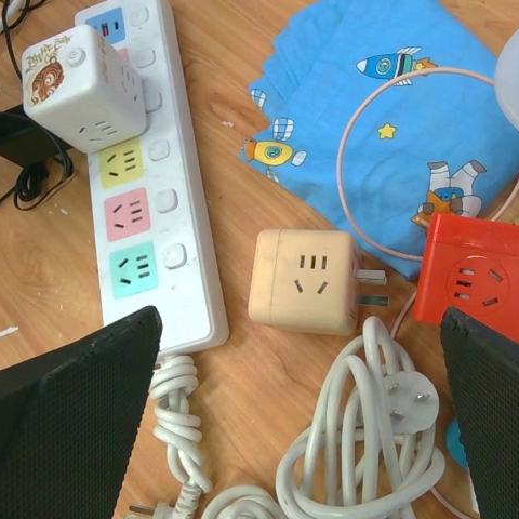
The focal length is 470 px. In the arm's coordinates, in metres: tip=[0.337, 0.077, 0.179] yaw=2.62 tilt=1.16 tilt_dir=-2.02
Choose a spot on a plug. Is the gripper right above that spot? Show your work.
Plug: at (307, 260)
Going straight down, the gripper lands at: (347, 354)
Gap right in the picture ≈ -0.018 m
Gap up in the picture ≈ 0.050 m
Picture right, in the arm's axes = (cos(yaw), sin(yaw)) = (cos(2.62), sin(2.62)) = (-0.867, 0.498)
Picture up, in the arm's axes = (-sin(yaw), cos(yaw)) = (-0.498, -0.867)
Move = gap right × picture right + gap up × picture up = -0.018 × (-0.867, 0.498) + 0.050 × (-0.498, -0.867) = (-0.009, -0.052) m
New position = tip + move = (0.337, 0.077) + (-0.009, -0.052) = (0.328, 0.025) m
Distance to move = √((-0.009)² + (-0.052)²) = 0.053 m
Lined up (within 0.02 m)? 0.053 ≥ 0.02, so no
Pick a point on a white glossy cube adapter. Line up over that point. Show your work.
White glossy cube adapter: at (81, 81)
Going straight down, the gripper lands at: (347, 354)
Gap right in the picture ≈ -0.157 m
Gap up in the picture ≈ 0.162 m
Picture right, in the arm's axes = (cos(yaw), sin(yaw)) = (cos(2.62), sin(2.62)) = (-0.867, 0.498)
Picture up, in the arm's axes = (-sin(yaw), cos(yaw)) = (-0.498, -0.867)
Move = gap right × picture right + gap up × picture up = -0.157 × (-0.867, 0.498) + 0.162 × (-0.498, -0.867) = (0.055, -0.219) m
New position = tip + move = (0.337, 0.077) + (0.055, -0.219) = (0.392, -0.142) m
Distance to move = √(0.055² + (-0.219)²) = 0.226 m
Lined up already (within 0.02 m)? 0.226 ≥ 0.02, so no
